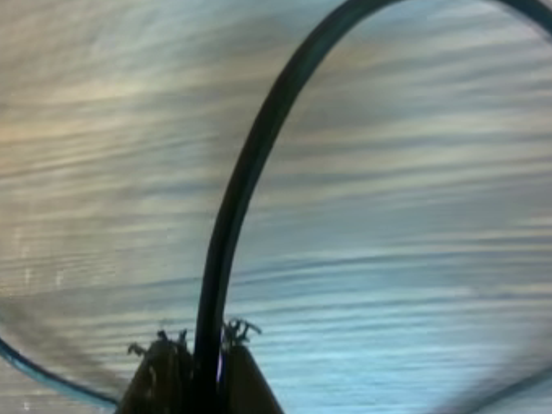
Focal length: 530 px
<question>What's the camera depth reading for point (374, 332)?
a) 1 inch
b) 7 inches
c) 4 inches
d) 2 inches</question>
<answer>b) 7 inches</answer>
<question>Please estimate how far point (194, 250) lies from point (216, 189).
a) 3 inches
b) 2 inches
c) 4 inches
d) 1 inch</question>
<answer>d) 1 inch</answer>
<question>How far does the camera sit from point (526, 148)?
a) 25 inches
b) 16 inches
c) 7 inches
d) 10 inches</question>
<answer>c) 7 inches</answer>
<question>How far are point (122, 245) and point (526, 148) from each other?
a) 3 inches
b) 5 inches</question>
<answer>b) 5 inches</answer>
